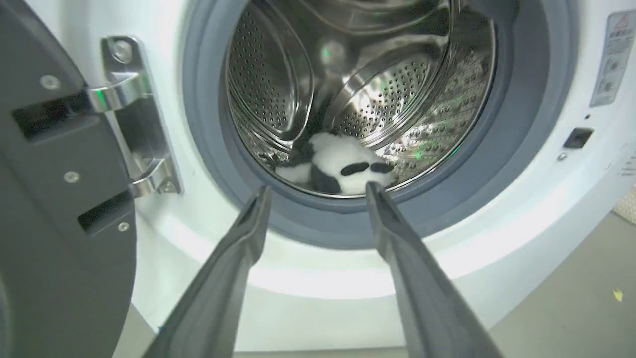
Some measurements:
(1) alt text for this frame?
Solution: Gripper facing an open front-load washer
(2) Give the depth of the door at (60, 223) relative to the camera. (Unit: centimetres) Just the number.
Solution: 14.7
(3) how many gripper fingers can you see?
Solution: There are two gripper fingers in view.
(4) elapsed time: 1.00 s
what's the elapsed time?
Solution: 1.00 s
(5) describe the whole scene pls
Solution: A wrist camera looks into an open white front-loading washing machine with a shiny perforated metal drum. A black and white plush toy lies at the bottom of the drum. The door is swung open on the left, and two gripper fingers reach up from the bottom edge.
